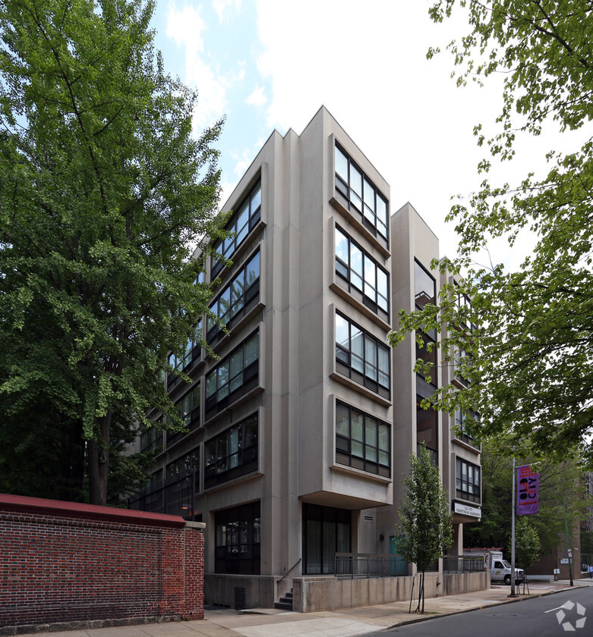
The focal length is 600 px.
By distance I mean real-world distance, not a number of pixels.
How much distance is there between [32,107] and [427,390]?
74.9 feet

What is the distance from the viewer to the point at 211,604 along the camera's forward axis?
83.1ft

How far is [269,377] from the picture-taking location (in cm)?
2337

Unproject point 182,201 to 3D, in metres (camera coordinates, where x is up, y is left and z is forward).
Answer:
(3.34, 3.25, 17.09)

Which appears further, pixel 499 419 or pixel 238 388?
pixel 238 388

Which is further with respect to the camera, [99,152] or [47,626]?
[99,152]

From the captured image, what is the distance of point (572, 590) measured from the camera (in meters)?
39.0

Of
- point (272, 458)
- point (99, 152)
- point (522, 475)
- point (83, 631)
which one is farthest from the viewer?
point (522, 475)

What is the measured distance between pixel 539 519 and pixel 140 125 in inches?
1869

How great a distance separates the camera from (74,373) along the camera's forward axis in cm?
1514

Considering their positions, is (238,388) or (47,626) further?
(238,388)

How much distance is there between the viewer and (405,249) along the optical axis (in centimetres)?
3070

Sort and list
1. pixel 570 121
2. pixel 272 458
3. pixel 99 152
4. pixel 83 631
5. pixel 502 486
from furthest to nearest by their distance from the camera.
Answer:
pixel 502 486 > pixel 272 458 > pixel 99 152 > pixel 83 631 > pixel 570 121

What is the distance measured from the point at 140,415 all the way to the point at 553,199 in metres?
11.6

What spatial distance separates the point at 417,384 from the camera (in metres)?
30.2

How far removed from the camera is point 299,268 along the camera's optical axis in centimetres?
2470

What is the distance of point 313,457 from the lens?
21.8 meters

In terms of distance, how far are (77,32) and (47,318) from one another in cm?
745

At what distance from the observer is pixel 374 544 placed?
2766 cm

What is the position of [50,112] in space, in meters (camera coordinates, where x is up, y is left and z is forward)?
(5.45, 6.51, 15.87)

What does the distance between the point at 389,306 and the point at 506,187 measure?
52.6 ft

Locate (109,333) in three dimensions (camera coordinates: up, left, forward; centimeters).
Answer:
(-42, 535, 1719)

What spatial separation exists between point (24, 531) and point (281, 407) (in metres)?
12.3
